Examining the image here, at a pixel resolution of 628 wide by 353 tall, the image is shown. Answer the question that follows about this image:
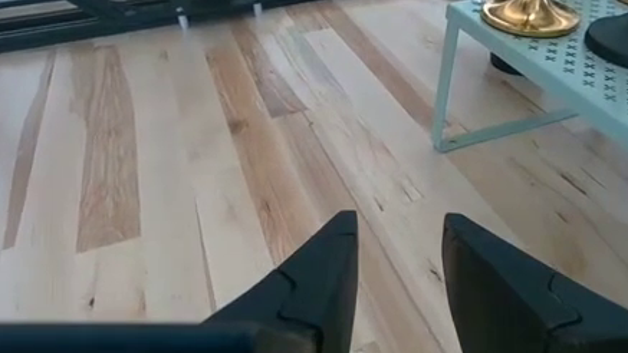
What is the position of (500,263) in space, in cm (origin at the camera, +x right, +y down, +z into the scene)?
(3.1, 1.5, 7.7)

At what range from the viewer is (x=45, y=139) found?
1.569 feet

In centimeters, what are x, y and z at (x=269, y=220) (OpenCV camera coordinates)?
(-3.3, 3.3, 37.0)

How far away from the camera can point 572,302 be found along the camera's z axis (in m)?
0.06

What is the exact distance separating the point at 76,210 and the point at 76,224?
0.02m

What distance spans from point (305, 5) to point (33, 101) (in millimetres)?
379

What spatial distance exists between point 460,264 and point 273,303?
42mm

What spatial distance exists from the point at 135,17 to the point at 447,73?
0.47 meters

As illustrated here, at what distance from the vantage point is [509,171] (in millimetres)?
389

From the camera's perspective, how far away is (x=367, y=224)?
0.36 metres

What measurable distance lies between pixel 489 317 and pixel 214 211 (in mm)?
323

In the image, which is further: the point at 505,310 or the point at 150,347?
the point at 505,310

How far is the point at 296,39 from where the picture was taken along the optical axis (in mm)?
611

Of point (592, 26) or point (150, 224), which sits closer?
point (592, 26)

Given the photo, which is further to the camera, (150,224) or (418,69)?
(418,69)

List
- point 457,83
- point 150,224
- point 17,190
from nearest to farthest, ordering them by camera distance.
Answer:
point 150,224 < point 17,190 < point 457,83

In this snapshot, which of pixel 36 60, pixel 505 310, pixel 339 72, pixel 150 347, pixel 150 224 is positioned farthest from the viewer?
pixel 36 60

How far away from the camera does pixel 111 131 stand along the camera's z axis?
48.0cm

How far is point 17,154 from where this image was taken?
46.3 centimetres

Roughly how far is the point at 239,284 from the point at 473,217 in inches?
7.06

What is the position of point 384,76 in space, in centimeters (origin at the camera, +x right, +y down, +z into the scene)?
(8.1, -11.4, 52.3)

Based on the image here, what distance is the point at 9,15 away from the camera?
2.293 feet

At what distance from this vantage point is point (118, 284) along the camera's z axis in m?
0.34
